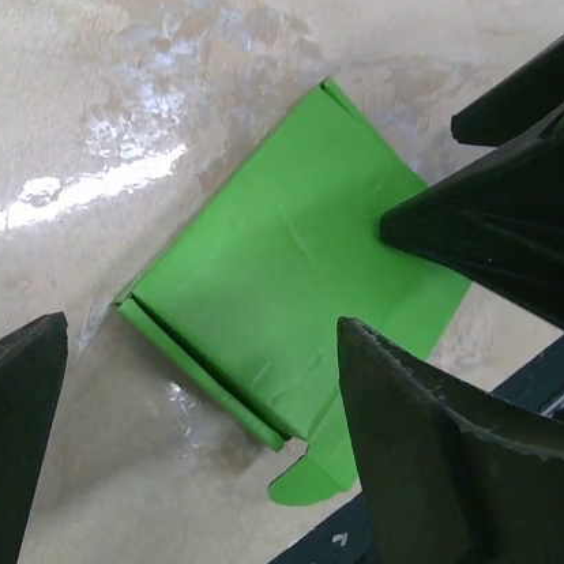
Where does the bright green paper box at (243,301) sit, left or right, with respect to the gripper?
right
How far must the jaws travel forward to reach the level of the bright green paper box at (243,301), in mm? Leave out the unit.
29
